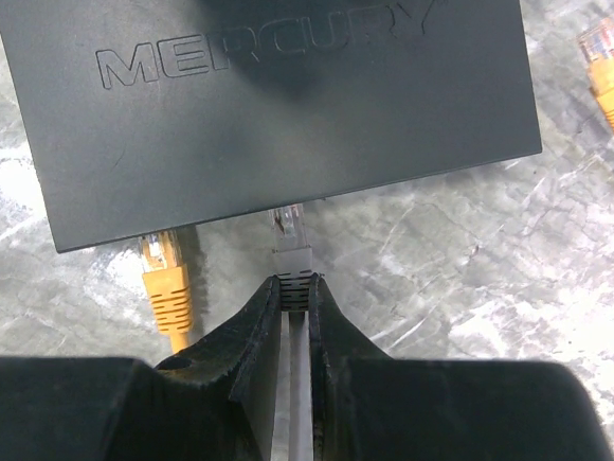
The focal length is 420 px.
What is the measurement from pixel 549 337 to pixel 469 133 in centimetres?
9.7

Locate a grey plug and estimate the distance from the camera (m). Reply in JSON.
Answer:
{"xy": [292, 231], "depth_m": 0.149}

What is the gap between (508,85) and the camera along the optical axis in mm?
134

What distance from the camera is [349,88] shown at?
130 millimetres

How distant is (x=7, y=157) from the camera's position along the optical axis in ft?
0.470

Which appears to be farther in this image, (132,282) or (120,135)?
(132,282)

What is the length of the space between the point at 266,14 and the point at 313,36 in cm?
1.6

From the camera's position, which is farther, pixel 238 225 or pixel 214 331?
pixel 238 225

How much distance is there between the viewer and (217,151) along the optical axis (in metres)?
0.127

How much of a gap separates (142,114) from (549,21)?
0.157 metres

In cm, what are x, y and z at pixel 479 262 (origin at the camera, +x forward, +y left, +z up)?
(16.5, -6.8, -1.3)

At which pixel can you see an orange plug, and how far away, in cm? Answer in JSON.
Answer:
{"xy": [163, 279], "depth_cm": 13.9}

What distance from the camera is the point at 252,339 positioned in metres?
0.089

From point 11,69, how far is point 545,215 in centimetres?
19.1

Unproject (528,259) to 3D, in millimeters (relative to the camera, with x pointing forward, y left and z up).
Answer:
(167, -90, -12)

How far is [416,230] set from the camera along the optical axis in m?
0.161

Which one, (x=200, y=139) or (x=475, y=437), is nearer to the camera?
(x=475, y=437)

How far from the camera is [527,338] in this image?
0.555 feet

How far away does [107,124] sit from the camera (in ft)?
0.402
